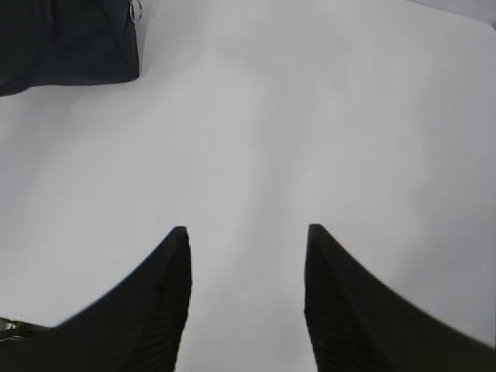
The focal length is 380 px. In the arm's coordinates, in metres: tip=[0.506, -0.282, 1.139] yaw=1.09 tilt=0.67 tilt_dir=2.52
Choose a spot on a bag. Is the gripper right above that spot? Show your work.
Bag: at (70, 43)
Going straight down, the gripper lands at: (209, 261)
Error right in the image ~ -0.151 m
Error up in the image ~ 0.227 m
Image right, in the arm's axes = (cos(yaw), sin(yaw)) = (cos(1.09), sin(1.09)) = (0.462, 0.887)
Image up, in the arm's axes = (-sin(yaw), cos(yaw)) = (-0.887, 0.462)
Move = error right * image right + error up * image up = -0.151 * (0.462, 0.887) + 0.227 * (-0.887, 0.462) = (-0.271, -0.029) m
Goal = tip + move = (0.506, -0.282) + (-0.271, -0.029) = (0.235, -0.311) m
Distance to move = sqrt((-0.271)**2 + (-0.029)**2) = 0.273 m
Lined up (within 0.02 m)? 0.273 >= 0.02, so no
